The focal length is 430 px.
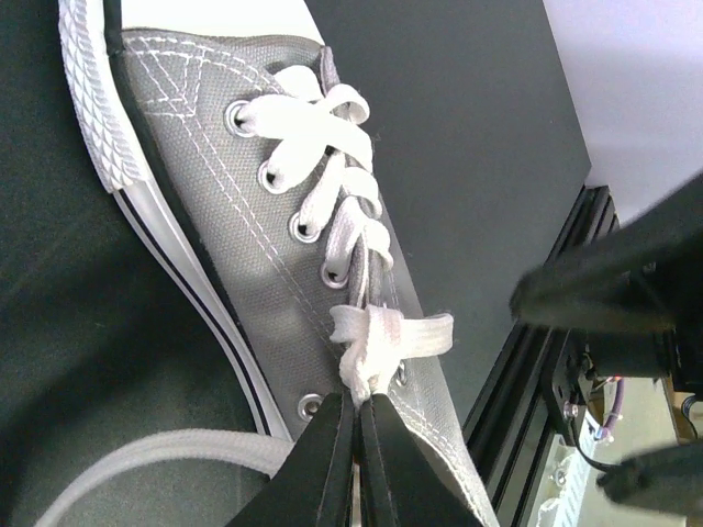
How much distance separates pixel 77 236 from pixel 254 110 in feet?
0.199

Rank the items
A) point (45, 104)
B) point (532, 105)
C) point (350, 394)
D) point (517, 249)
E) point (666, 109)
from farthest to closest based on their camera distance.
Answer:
point (666, 109) → point (532, 105) → point (517, 249) → point (45, 104) → point (350, 394)

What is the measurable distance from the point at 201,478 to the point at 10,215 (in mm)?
92

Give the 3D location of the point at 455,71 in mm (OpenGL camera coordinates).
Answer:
(72, 137, -301)

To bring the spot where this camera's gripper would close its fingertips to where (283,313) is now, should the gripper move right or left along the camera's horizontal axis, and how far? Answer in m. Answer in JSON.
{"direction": "left", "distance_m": 0.019}

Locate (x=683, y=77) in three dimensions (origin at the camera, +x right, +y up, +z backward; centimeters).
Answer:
(38.8, 22.2, -50.0)

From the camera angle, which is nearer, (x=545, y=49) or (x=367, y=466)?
(x=367, y=466)

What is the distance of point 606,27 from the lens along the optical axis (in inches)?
20.25

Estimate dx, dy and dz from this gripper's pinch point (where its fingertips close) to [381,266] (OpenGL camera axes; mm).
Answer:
(7, 33, -23)

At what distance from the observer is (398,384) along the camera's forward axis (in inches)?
4.71

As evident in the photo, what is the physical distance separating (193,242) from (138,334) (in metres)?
0.035

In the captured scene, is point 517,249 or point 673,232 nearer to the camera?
point 673,232

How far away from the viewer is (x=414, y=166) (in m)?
0.246

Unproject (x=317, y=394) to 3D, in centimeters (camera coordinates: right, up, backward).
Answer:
(-0.9, -3.4, -11.6)

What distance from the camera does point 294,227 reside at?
117 mm

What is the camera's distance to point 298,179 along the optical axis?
0.369ft

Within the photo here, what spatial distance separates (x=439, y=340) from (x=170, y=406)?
0.270 ft

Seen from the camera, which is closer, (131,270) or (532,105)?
(131,270)

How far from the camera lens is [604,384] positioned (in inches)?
16.81

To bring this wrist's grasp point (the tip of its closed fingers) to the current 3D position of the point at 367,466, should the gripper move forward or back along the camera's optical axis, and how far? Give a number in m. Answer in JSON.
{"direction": "back", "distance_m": 0.028}

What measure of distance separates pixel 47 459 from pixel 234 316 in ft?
0.185

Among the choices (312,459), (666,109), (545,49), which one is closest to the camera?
(312,459)

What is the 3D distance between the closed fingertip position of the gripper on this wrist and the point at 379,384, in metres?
0.010

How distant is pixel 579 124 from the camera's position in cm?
54.2

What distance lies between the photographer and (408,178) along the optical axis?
0.240 metres

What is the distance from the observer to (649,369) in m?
0.348

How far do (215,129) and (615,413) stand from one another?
487 millimetres
